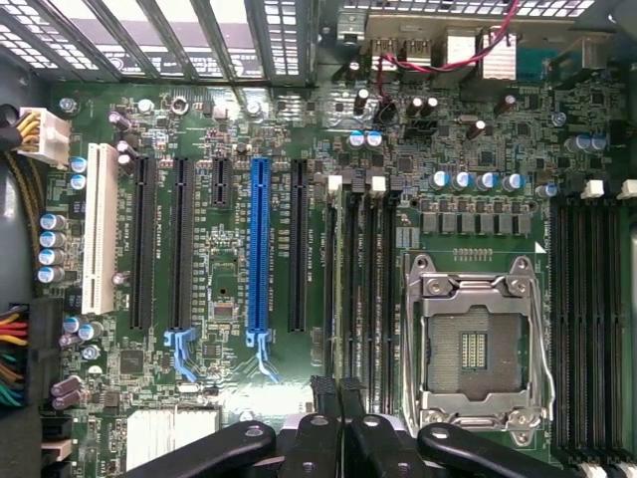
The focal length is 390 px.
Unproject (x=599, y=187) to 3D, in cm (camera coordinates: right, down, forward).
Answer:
(14.5, -2.9, 20.0)

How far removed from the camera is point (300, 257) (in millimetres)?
209

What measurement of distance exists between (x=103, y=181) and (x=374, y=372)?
0.564ft

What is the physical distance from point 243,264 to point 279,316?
0.034 m

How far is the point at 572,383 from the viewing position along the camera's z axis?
0.212 metres

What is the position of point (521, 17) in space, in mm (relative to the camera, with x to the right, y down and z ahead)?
(96, -107, 183)

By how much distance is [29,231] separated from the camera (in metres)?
0.203

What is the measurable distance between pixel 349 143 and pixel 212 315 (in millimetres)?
117

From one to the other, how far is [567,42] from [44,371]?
0.311 m

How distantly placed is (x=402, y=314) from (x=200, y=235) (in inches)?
4.58

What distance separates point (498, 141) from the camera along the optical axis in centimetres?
21.8

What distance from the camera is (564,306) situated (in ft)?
0.695

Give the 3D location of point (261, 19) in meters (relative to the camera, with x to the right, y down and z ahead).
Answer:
(-0.022, -0.089, 0.154)

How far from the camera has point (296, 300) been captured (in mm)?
208

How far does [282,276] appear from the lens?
211 millimetres

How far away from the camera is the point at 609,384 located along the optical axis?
213mm

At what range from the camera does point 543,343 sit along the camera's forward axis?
0.213 meters

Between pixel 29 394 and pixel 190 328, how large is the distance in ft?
0.252
